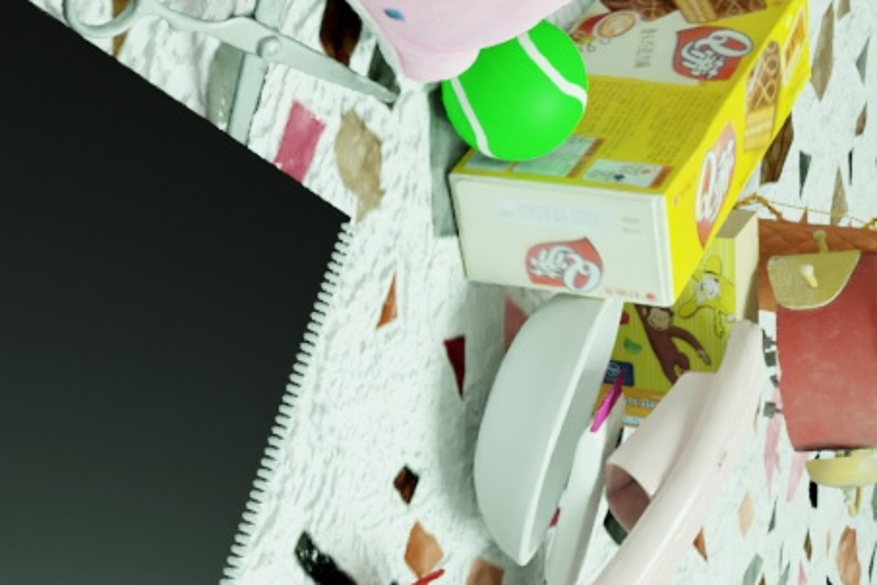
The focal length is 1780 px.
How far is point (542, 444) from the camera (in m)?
0.855
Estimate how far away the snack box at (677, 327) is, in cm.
100.4
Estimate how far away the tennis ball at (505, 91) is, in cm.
79.6
